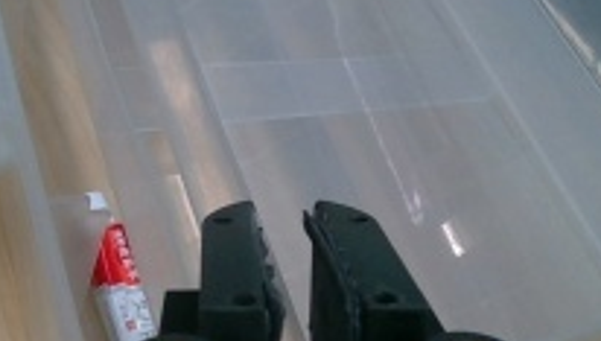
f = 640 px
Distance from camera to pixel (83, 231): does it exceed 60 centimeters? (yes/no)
No
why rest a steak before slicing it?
Resting helps the meat hold onto its juices, so less runs out when you cut it.
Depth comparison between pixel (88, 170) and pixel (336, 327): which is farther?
pixel (88, 170)
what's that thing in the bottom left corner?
It looks like a small red and white tube with a white tip, maybe glue or something similar.
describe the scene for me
A black two-finger gripper points into what looks like a translucent plastic bin, with its jaws slightly apart. A red and white tube is off to the left, and there's a wood-look surface showing on that side. The rest of the bin in view looks empty.
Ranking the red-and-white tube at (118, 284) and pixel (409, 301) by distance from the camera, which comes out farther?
red-and-white tube at (118, 284)
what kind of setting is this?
a translucent plastic bin, wood-look surface beneath
